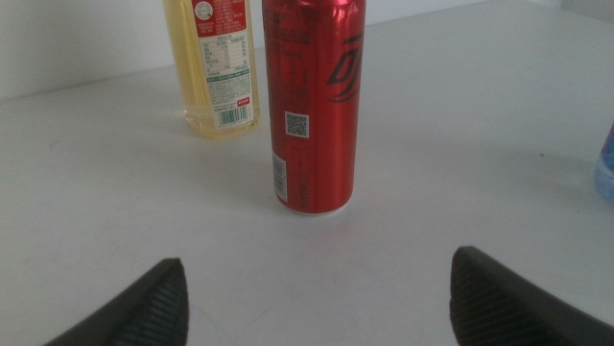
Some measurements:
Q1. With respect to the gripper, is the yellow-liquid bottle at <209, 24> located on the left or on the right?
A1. Left

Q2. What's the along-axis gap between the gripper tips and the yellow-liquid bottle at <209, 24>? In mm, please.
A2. Approximately 236mm

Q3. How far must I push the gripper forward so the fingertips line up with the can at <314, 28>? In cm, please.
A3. Approximately 12.7cm

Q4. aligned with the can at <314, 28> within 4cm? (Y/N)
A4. N

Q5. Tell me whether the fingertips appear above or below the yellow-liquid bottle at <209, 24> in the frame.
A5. Below

